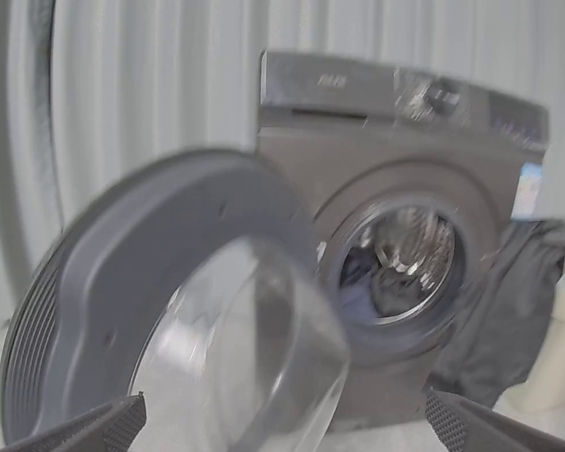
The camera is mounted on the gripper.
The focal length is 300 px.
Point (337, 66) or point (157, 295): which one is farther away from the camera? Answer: Point (337, 66).
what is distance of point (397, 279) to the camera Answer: About 0.748 m.
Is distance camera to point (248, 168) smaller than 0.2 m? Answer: No.
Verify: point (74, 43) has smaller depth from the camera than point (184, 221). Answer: No.
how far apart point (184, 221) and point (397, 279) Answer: About 0.668 m.
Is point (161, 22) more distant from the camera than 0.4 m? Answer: Yes.
